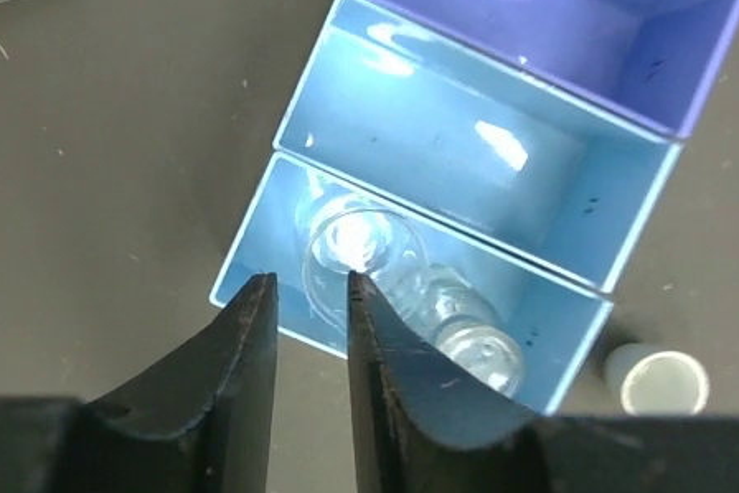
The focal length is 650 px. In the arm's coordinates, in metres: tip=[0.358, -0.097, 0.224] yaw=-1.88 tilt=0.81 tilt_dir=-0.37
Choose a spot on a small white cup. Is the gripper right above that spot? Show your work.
Small white cup: at (657, 380)
Spot straight below the gripper: (290, 218)
Offset right in the image: about 0.208 m
Offset up in the image: about -0.094 m
Image right, in the arm's axes = (cos(yaw), sin(yaw)) = (cos(-1.88), sin(-1.88)) = (-0.304, -0.953)
Image up, in the arm's axes = (-sin(yaw), cos(yaw)) = (0.953, -0.304)
Move = offset right * image right + offset up * image up = 0.208 * (-0.304, -0.953) + (-0.094) * (0.953, -0.304) = (-0.153, -0.170) m
Target = tip + move = (0.358, -0.097) + (-0.153, -0.170) = (0.205, -0.267) m
Distance to move = sqrt((-0.153)^2 + (-0.170)^2) = 0.229 m
Lined up (within 0.02 m)? 0.229 >= 0.02, so no
